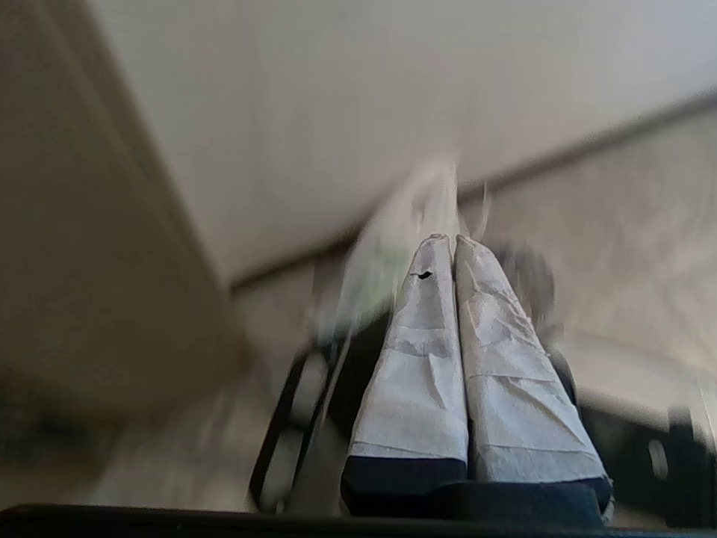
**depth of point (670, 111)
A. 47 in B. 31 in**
A.

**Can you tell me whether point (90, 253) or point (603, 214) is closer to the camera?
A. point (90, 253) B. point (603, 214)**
A.

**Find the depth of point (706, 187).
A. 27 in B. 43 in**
B.

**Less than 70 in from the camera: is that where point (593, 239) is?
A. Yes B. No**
A.

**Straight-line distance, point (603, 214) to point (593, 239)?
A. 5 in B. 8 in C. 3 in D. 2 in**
C.

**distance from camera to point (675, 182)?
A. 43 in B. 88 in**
A.

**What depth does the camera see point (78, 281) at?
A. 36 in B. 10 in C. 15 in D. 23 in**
C.

